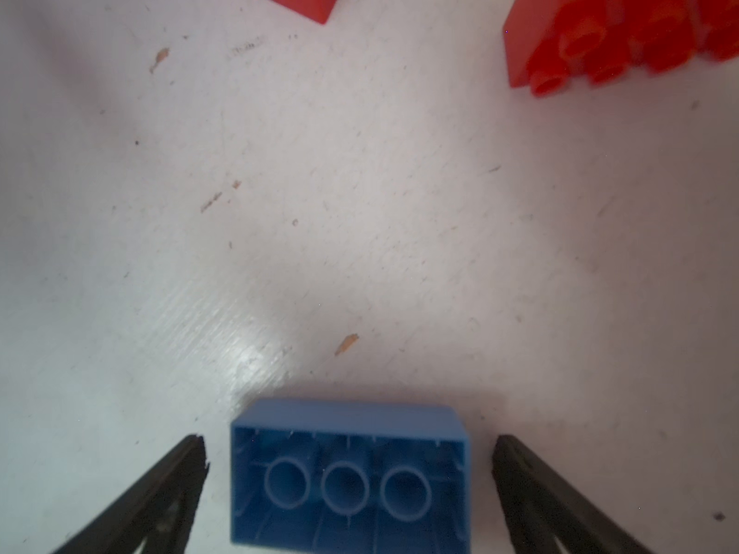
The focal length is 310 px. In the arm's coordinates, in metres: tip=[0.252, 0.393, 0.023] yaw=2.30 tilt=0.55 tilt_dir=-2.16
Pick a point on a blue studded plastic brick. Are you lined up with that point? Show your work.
Blue studded plastic brick: at (351, 476)
Going straight down, the gripper lands at: (341, 452)
Gap right in the image ≈ 0.003 m
Gap up in the image ≈ -0.004 m
Image right, in the arm's axes = (cos(yaw), sin(yaw)) = (cos(2.30), sin(2.30)) = (-0.666, 0.746)
Image up, in the arm's axes = (-sin(yaw), cos(yaw)) = (-0.746, -0.666)
Move = gap right × image right + gap up × image up = 0.003 × (-0.666, 0.746) + (-0.004) × (-0.746, -0.666) = (0.001, 0.005) m
New position = tip + move = (0.252, 0.393) + (0.001, 0.005) = (0.253, 0.398) m
Length of the move = √(0.001² + 0.005²) = 0.005 m
Lined up (within 0.02 m)? 0.005 < 0.02, so yes
